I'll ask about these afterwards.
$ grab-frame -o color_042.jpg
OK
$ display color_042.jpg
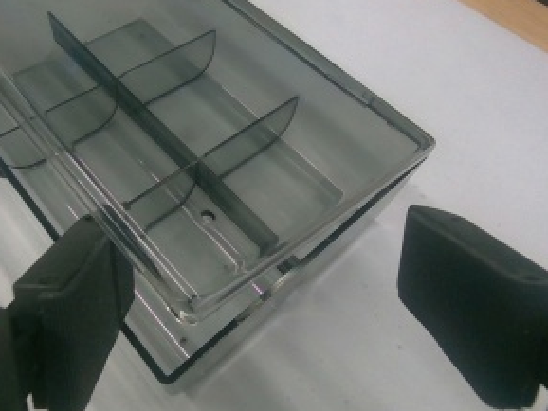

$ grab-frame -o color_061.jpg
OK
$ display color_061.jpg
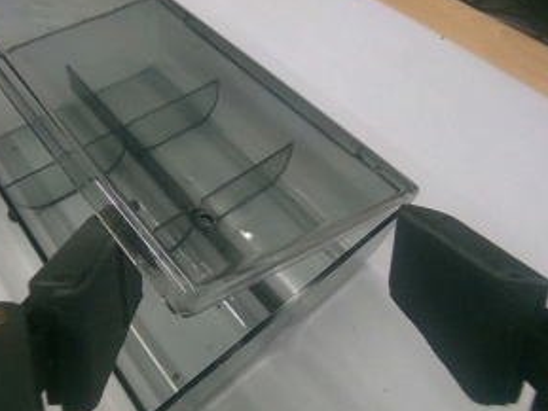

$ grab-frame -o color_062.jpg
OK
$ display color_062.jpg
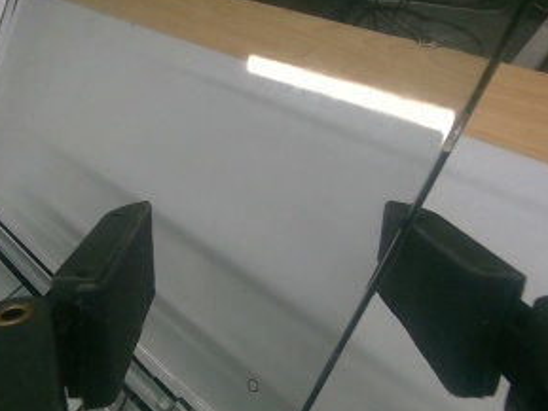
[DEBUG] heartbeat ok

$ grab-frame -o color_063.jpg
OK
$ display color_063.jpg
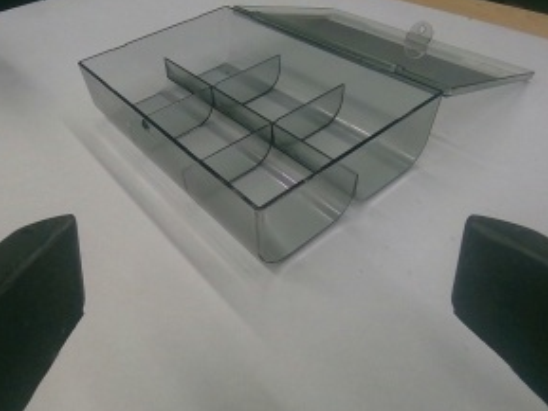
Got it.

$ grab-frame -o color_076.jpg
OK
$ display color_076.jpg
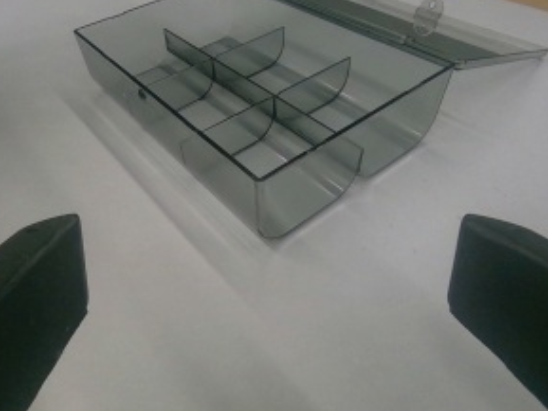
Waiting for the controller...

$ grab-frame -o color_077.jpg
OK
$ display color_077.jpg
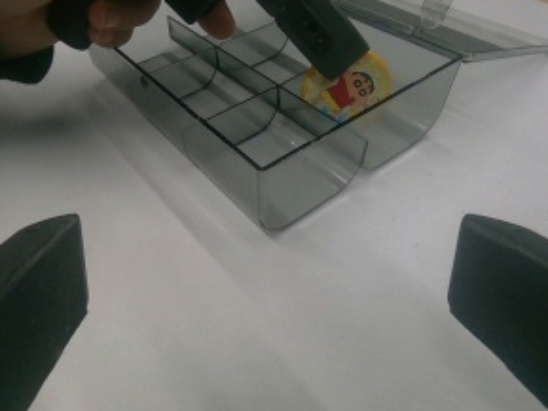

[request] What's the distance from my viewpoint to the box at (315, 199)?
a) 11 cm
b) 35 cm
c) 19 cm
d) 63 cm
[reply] c) 19 cm
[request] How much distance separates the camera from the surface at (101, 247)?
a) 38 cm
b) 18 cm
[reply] b) 18 cm
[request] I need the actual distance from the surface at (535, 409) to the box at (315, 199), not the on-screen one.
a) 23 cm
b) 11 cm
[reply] b) 11 cm
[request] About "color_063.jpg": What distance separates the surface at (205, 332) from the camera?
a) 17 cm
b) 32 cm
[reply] a) 17 cm
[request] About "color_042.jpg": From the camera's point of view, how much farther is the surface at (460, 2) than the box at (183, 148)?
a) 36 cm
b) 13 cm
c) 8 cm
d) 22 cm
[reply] b) 13 cm
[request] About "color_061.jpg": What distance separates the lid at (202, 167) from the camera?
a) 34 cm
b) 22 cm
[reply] b) 22 cm
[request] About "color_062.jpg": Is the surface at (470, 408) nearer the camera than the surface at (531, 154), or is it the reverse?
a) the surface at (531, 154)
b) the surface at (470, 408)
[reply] b) the surface at (470, 408)
